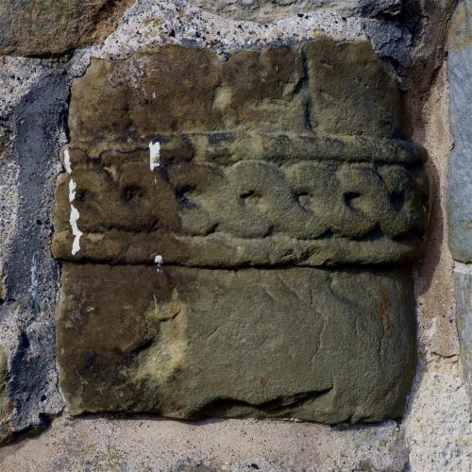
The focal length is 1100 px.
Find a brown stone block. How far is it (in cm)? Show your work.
Position in the image: (236, 343)
Edges: (58, 337), (412, 345)
Apparent size = sqrt((412 - 58)^2 + (345 - 337)^2) = 354 px
Physical size: about 28.4 cm
Depth = focal length * physical size / apparent size = 1100 * 28.4 / 354 = 88.2 cm
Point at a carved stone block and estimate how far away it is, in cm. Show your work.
Position in the image: (239, 236)
Edges: (213, 414), (264, 49)
Apparent size = sqrt((264 - 213)^2 + (414 - 49)^2) = 369 px
Physical size: about 29.4 cm
Depth = focal length * physical size / apparent size = 1100 * 29.4 / 369 = 87.6 cm
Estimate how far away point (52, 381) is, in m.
0.902
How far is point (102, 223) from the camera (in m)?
0.879
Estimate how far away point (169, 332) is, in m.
0.878
